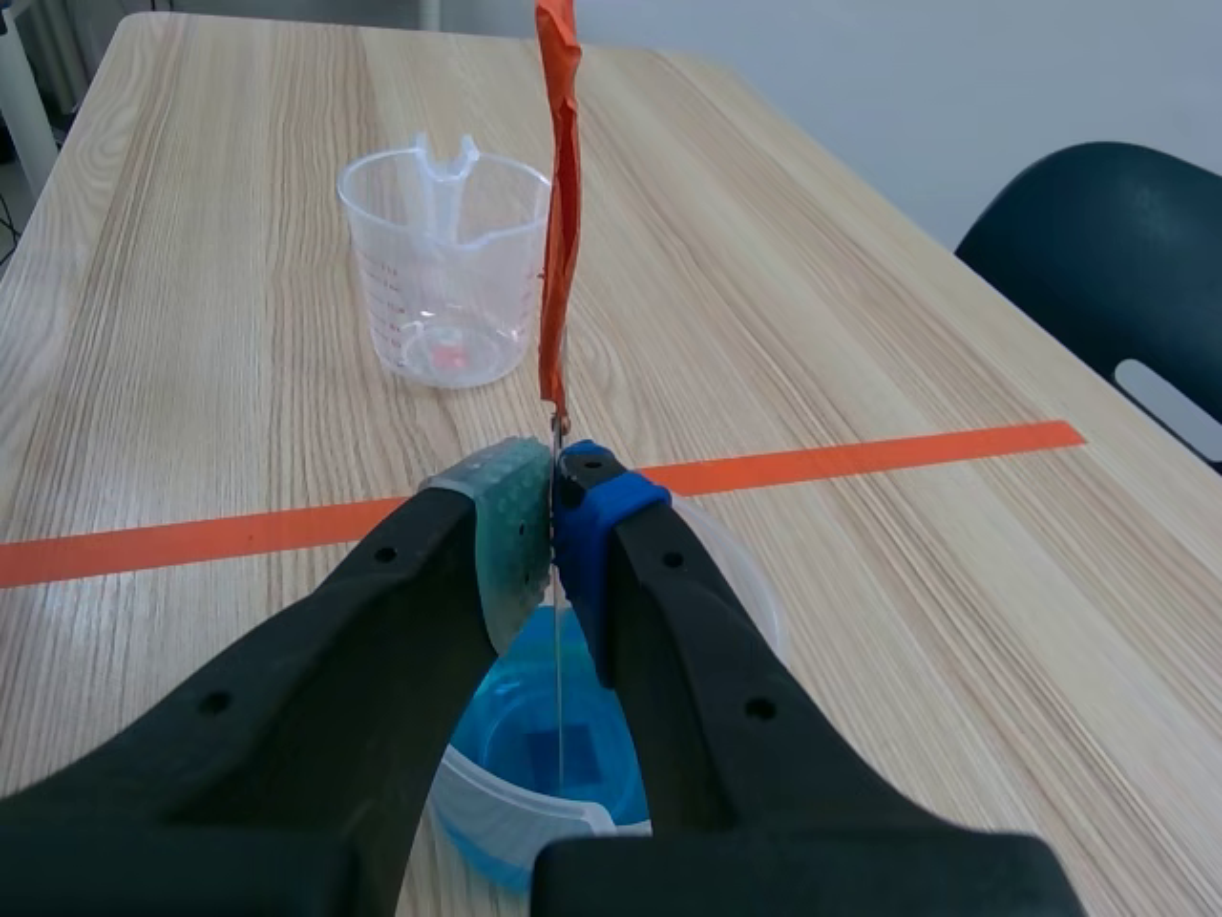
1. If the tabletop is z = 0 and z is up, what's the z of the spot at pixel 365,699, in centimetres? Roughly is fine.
16 centimetres
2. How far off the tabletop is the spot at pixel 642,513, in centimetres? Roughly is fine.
16 centimetres
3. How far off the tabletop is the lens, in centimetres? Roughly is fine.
23 centimetres
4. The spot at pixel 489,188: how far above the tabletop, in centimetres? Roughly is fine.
7 centimetres
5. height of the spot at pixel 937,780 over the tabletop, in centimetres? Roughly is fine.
0 centimetres
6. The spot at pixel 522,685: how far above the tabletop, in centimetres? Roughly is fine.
3 centimetres
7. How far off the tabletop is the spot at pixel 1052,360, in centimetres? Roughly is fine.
0 centimetres
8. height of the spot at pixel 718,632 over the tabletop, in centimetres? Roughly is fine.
17 centimetres
